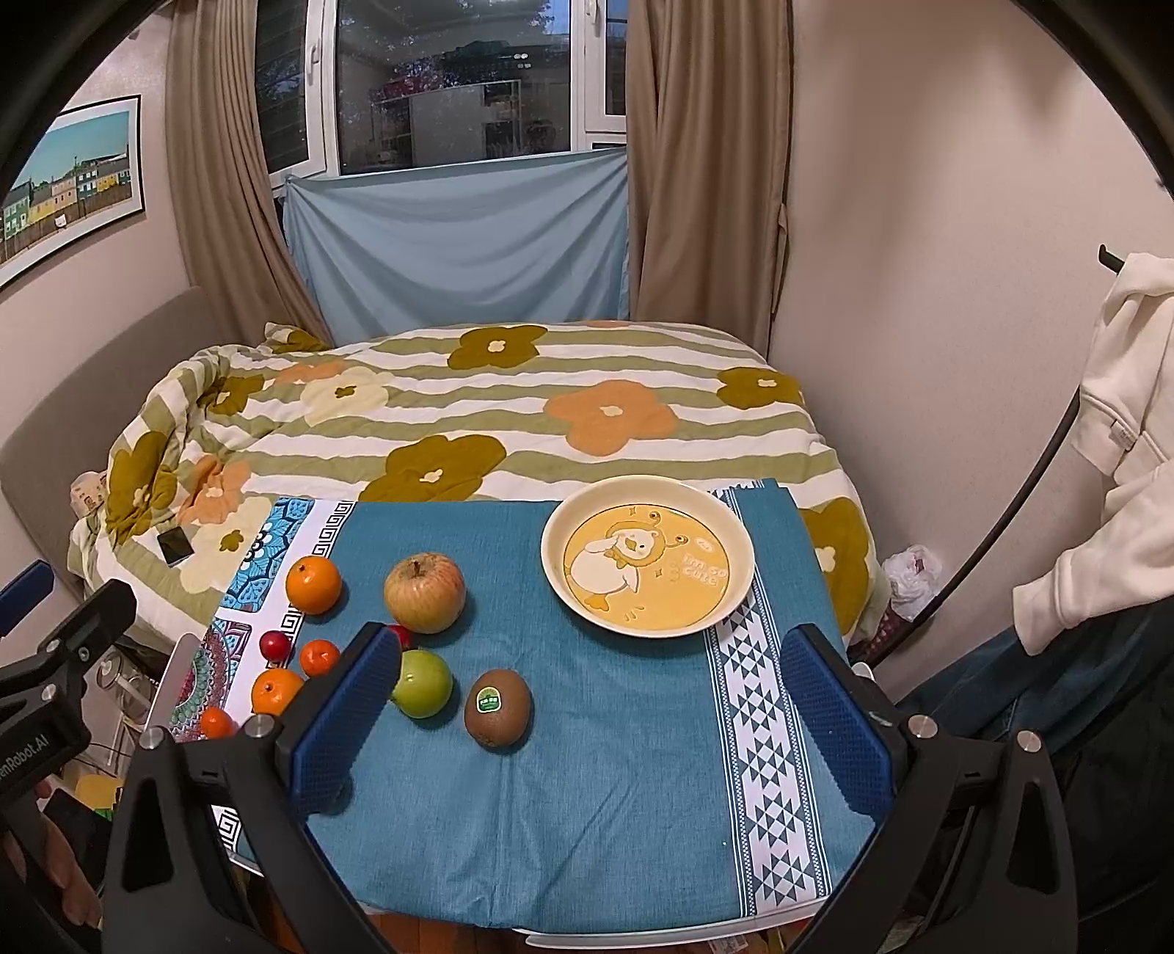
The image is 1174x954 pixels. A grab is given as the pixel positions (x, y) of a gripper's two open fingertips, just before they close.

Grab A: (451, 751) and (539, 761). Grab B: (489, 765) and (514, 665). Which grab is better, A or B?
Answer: B

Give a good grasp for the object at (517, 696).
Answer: [[459, 707], [544, 717]]

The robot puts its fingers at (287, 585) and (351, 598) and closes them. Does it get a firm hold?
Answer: Yes

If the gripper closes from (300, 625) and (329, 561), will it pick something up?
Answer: Yes

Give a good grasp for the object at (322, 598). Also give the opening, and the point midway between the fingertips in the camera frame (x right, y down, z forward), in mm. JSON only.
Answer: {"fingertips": [[287, 614], [348, 569]], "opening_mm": 82, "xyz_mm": [-271, 90, 387]}

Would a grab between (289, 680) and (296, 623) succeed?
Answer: No

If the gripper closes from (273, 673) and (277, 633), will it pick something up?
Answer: Yes

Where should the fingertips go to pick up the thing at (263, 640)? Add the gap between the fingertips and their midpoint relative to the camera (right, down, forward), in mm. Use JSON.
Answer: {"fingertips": [[262, 671], [296, 633]], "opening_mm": 56, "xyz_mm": [-298, 145, 345]}

